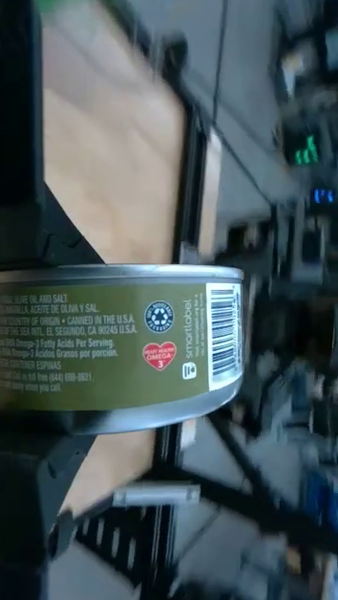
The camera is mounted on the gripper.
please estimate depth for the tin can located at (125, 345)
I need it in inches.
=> 2.7 inches.
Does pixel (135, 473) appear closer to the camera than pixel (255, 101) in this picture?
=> Yep.
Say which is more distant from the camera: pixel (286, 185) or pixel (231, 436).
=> Pixel (286, 185).
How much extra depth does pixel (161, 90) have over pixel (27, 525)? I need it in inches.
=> 20.2 inches.
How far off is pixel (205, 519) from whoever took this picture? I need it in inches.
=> 107.1 inches.
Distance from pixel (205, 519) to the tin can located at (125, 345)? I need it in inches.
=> 130.5 inches.
